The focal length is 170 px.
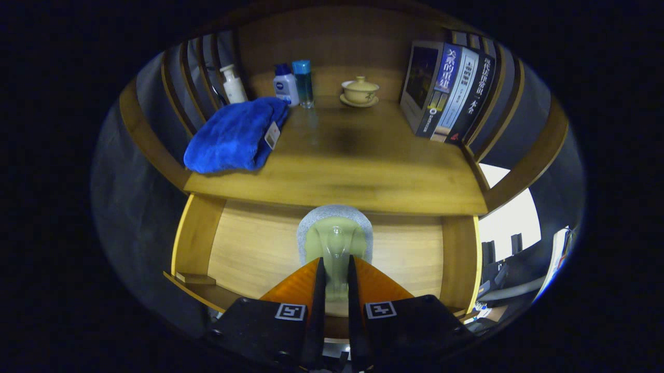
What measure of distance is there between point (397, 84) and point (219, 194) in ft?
1.620

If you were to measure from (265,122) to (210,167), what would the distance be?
0.125m

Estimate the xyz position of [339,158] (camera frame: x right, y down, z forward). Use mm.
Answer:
(5, -62, 262)

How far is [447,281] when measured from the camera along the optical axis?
0.234 metres

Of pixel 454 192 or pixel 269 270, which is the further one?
pixel 269 270

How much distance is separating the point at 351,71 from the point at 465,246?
50.3cm

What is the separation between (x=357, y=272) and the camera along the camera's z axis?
0.367ft

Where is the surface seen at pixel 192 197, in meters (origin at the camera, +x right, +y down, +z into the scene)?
(-0.278, 0.010, 0.241)

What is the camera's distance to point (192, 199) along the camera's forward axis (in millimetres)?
239

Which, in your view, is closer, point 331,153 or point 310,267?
point 310,267

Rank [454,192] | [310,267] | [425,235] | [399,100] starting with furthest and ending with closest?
[399,100], [425,235], [454,192], [310,267]

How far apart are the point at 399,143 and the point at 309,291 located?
29.2cm

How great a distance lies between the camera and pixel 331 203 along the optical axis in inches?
8.63

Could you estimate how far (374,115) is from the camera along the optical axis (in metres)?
0.336

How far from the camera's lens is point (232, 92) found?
0.267 metres

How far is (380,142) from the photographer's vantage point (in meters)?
0.283

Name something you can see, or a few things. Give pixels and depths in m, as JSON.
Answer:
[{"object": "folded blue towel", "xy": [236, 135], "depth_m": 0.216}, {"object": "saucer", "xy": [364, 105], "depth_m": 0.332}, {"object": "white pump bottle", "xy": [233, 84], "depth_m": 0.251}, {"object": "wooden countertop", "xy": [353, 176], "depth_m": 0.243}, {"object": "pulled-out wooden drawer", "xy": [249, 254], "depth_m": 0.294}, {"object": "white-and-blue bottle", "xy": [286, 86], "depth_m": 0.295}]

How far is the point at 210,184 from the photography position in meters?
0.240
